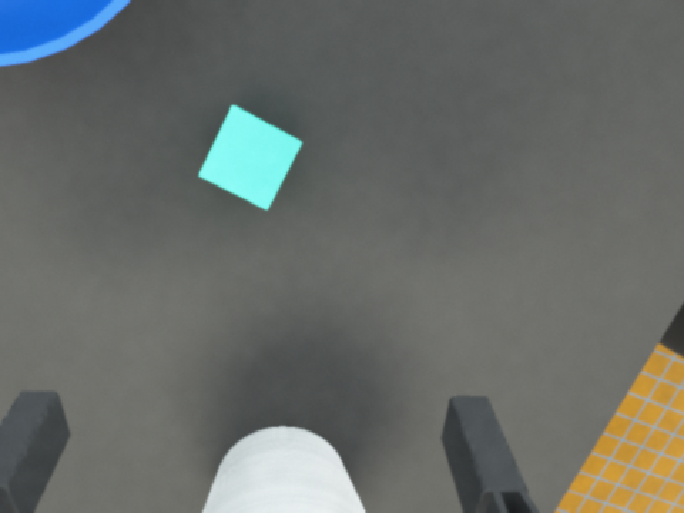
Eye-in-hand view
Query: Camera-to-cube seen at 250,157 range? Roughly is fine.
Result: ~17 cm
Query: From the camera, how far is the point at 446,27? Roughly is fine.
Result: ~19 cm
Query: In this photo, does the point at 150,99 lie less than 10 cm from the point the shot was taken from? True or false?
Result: False
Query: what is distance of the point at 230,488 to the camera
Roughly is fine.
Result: ~19 cm
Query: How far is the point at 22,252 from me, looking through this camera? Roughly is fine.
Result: ~19 cm
